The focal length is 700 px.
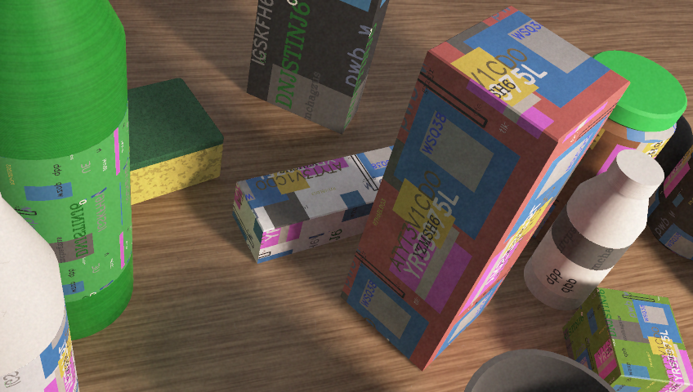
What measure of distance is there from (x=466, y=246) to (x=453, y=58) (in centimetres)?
9.8

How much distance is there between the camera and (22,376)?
0.898 ft

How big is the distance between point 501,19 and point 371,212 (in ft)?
0.414

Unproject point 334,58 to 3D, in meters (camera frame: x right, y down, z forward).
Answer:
(-0.009, -0.102, 0.519)

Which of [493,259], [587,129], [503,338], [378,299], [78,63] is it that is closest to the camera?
[78,63]

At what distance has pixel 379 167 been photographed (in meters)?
0.499

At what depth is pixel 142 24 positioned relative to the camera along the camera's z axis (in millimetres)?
607

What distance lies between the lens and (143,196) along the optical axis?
18.66 inches

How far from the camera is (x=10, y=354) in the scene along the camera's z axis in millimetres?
259

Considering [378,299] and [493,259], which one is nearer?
[493,259]

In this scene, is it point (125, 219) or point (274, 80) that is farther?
point (274, 80)

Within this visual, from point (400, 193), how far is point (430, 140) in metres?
0.044

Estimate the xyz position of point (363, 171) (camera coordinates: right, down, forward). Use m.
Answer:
(0.012, -0.017, 0.492)

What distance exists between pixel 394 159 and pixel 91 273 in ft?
0.555

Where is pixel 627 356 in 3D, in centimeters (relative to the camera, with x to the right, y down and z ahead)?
(16.5, 9.4, 41.1)

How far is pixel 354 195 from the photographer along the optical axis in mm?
475

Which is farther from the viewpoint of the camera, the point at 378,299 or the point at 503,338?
the point at 503,338

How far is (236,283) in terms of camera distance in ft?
1.481

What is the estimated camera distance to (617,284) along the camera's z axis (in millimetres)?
519

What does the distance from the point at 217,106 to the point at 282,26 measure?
0.286ft

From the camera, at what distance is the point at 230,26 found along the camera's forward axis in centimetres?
63.2

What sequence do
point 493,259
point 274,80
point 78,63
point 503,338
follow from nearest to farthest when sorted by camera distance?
1. point 78,63
2. point 493,259
3. point 503,338
4. point 274,80

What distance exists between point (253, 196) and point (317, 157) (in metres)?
0.100
